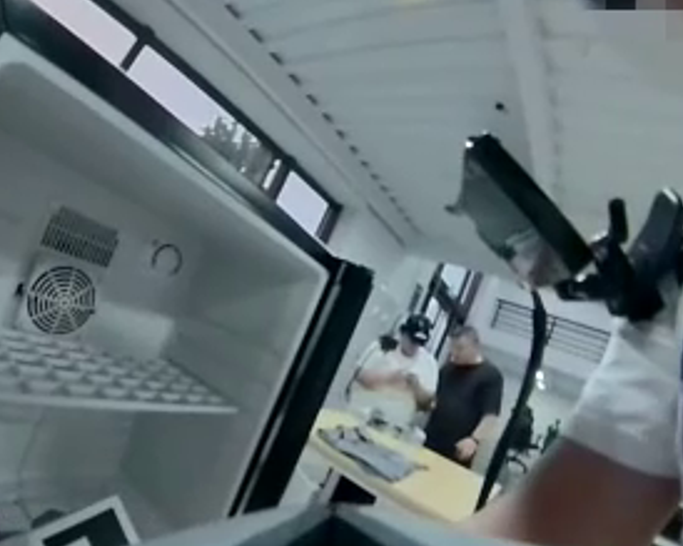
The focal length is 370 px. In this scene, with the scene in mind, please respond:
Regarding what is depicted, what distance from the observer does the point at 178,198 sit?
0.308m

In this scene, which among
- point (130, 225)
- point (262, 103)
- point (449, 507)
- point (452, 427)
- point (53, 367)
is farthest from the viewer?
point (262, 103)

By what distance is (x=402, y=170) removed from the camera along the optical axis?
3382mm

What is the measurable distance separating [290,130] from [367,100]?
0.703 metres

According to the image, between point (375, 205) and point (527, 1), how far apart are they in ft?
8.643

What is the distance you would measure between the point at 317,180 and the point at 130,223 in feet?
11.118

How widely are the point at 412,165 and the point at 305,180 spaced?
102.3cm

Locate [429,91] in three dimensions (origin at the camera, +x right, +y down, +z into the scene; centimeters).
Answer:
(55.2, -114.1, 226.7)

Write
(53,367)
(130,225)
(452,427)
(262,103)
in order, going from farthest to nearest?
(262,103) > (452,427) > (130,225) > (53,367)

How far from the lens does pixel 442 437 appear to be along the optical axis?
2.064 metres

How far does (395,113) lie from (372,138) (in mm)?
456

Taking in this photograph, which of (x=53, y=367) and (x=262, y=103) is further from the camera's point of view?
(x=262, y=103)

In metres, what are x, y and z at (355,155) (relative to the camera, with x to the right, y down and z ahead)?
(0.130, -1.079, 3.448)

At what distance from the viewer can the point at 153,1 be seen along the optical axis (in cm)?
190.1

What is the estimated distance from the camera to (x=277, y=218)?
33.3 cm

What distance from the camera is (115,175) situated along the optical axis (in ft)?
0.997

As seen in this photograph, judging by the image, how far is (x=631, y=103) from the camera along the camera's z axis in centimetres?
159.5

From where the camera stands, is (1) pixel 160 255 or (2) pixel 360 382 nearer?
(1) pixel 160 255

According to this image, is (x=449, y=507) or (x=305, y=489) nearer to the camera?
(x=305, y=489)

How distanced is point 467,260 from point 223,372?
413.4 cm

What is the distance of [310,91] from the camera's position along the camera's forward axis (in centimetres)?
277.0

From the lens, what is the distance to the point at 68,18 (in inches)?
69.66

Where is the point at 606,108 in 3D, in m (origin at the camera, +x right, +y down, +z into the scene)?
(1.375, -0.887, 1.716)
